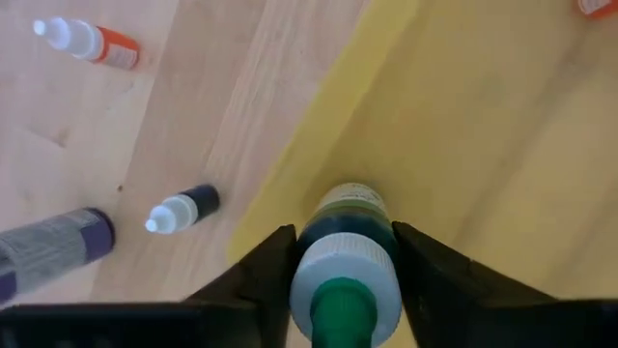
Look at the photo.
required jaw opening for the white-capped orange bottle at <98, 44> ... 0.017 meters
